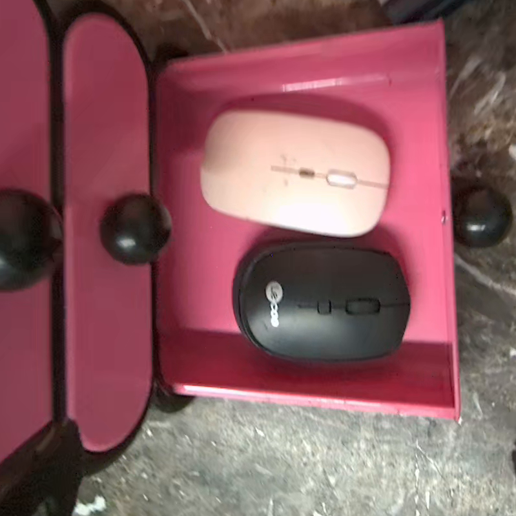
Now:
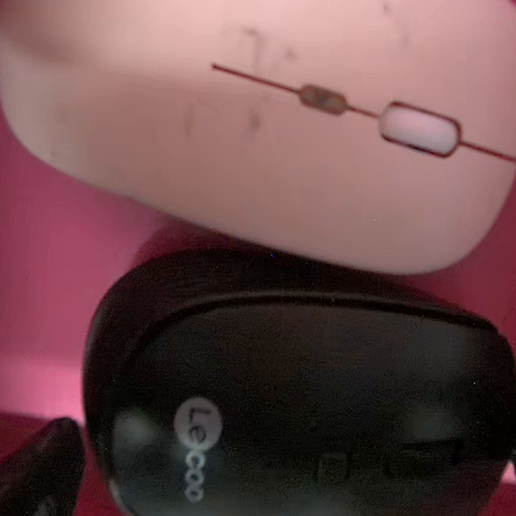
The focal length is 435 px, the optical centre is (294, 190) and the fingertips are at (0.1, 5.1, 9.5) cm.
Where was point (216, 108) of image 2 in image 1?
[273, 181]
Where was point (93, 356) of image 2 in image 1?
[235, 279]
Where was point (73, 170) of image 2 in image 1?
[227, 210]
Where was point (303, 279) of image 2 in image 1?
[309, 239]
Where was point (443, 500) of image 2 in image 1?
[378, 330]
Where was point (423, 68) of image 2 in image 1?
[338, 158]
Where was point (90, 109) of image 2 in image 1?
[233, 186]
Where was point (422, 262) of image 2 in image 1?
[350, 228]
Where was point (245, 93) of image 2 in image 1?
[282, 174]
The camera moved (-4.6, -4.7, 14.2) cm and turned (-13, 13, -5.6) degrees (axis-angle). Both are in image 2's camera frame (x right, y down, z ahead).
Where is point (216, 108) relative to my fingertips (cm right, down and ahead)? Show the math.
In image 1: (273, 181)
Lens distortion: small
Corrected for the turn = (273, 181) rotated by (13, -13, 5.6) degrees = (175, 70)
Parallax in x = 175 - 216 = -41 px
Pixels from centre = 175 - 294 = -119 px
Depth = (focal length * move right - pixels from centre * move ahead) / parallax = (435 * (-4.6) - (-119) * 14.2) / (-41) = (-2001 - (-1689.8)) / (-41) = -311.2 / (-41) = 7.6 cm
Right of the camera = (x - centre x) * depth / focal length = (216 - 294) * 7.6 / 435 = -1.4 cm
Down from the camera = (y - centre y) * depth / focal length = (108 - 190) * 7.6 / 435 = -1.4 cm
From the fingertips = (right, down, depth) - fingertips = (-1.4, -1.4, 7.6) - (0.1, 5.1, 9.5) = (-1.5, -6.5, -1.9) cm
Is that point where the fingertips would close? no
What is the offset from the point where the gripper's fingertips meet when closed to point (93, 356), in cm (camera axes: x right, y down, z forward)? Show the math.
In image 1: (235, 279)
Lens distortion: small
Corrected for the turn = (235, 279) rotated by (13, -13, 5.6) degrees = (127, 170)
Parallax in y = 170 - 356 = -186 px
Pixels from centre = 170 - 190 = -20 px
Depth = (focal length * move down - pixels from centre * move ahead) / parallax = (435 * (-4.7) - (-20) * 14.2) / (-186) = (-2044.5 - (-284)) / (-186) = -1760.5 / (-186) = 9.5 cm
Right of the camera ≈ -4.4 cm
Down from the camera ≈ 3.4 cm
From the fingertips = (right, down, depth) - fingertips = (-4.4, 3.4, 9.5) - (0.1, 5.1, 9.5) = (-4.5, -1.7, 0.0) cm
Is that point where the fingertips would close? maybe
